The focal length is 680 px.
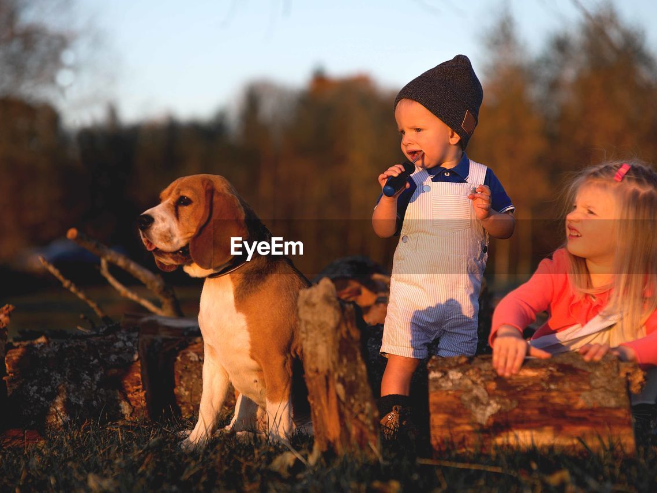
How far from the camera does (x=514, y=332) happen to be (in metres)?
3.25

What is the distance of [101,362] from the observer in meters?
4.80

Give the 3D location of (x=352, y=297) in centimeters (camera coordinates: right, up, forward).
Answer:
(23, -50, 667)

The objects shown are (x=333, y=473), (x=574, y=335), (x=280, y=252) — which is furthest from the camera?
(x=280, y=252)

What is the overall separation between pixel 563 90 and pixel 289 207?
15623mm

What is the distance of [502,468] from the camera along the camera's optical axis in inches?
110

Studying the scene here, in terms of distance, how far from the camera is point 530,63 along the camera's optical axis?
3307 cm

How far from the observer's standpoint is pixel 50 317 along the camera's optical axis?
575 inches

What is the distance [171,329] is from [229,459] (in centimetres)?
222

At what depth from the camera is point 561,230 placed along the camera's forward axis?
162 inches

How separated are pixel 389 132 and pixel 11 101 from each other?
53.4 ft

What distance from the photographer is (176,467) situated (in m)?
3.15

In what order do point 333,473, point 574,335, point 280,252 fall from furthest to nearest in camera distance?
point 280,252 > point 574,335 > point 333,473

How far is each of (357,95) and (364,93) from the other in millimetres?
1454

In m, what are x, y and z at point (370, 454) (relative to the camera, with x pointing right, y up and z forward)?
(0.18, -0.90, 2.94)

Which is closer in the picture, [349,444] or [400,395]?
[349,444]

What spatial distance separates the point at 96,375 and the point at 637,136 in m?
30.1

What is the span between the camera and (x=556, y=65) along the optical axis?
3534 cm

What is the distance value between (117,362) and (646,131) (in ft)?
100

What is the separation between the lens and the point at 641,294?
3.39 m

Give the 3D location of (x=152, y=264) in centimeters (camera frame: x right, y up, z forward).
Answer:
(-155, -16, 596)

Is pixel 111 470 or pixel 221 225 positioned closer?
pixel 111 470

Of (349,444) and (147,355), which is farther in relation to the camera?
(147,355)
